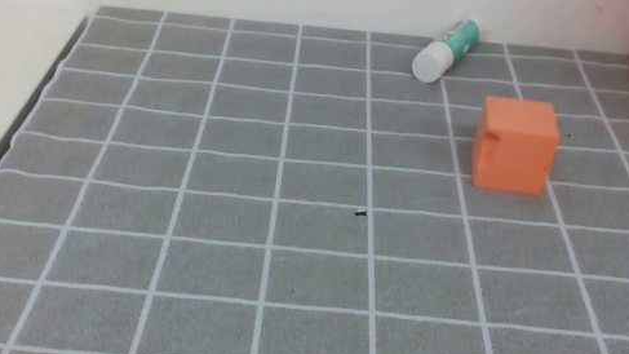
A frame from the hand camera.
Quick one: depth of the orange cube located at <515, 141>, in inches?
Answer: 16.3in
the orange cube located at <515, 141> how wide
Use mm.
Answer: 41mm
